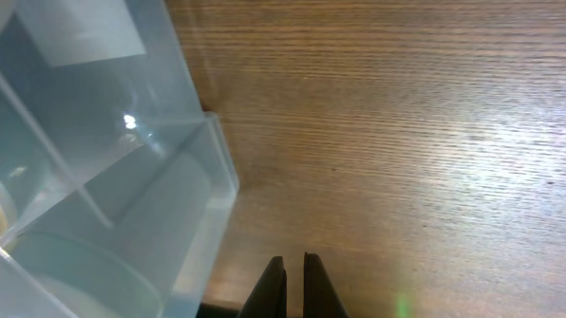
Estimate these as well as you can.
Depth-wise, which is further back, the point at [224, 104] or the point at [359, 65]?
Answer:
point at [224, 104]
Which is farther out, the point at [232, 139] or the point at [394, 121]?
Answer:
point at [232, 139]
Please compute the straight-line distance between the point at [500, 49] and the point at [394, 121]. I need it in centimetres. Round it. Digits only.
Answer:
6
